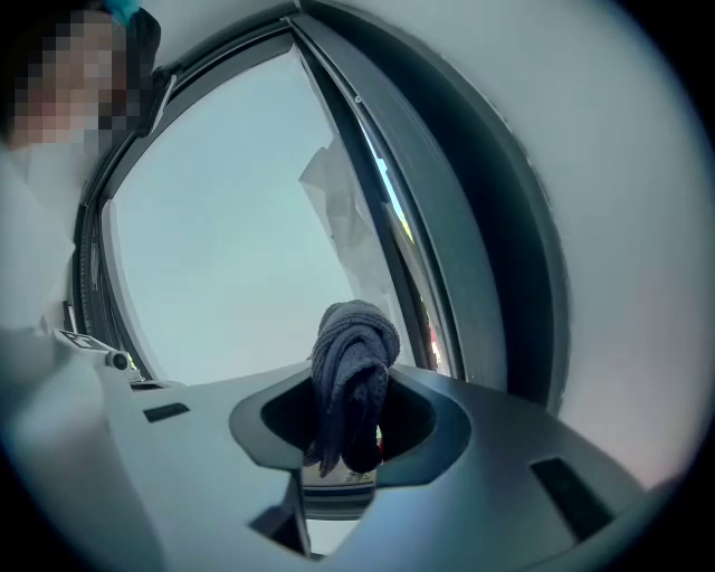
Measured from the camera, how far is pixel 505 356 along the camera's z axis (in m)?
0.082

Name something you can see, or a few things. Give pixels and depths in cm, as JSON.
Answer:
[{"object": "cloth", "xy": [354, 374], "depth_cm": 7.5}]

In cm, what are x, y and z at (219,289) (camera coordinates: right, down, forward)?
(-26.3, 1.4, 26.9)

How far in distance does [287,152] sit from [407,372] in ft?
1.138

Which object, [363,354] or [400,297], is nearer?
[363,354]

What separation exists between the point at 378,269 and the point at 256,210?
0.230 meters

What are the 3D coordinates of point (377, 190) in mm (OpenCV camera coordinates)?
(25, -118, 199)

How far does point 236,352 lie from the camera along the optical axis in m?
0.287

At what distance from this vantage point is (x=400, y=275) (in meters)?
0.212

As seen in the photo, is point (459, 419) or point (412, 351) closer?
point (459, 419)

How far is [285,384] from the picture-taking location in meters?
0.070

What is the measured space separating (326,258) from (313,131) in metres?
0.232

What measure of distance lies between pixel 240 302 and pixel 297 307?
0.114 m

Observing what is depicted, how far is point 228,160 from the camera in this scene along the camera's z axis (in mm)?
230

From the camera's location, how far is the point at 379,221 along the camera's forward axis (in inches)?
7.91

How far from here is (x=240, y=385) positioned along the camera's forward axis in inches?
2.44

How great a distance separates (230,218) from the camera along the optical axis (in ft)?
0.817

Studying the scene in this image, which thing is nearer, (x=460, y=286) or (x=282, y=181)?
(x=460, y=286)
